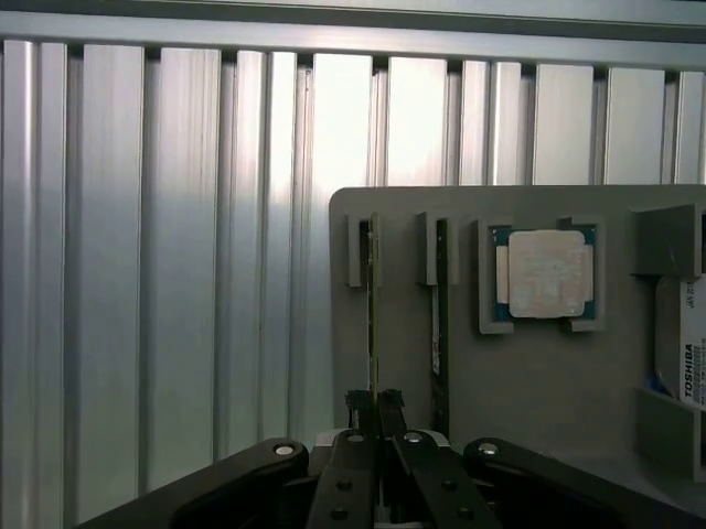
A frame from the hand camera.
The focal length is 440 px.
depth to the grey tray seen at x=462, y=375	22 cm.
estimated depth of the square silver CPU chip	21 cm.
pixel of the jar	Jar not visible.
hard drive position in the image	x=686, y=359
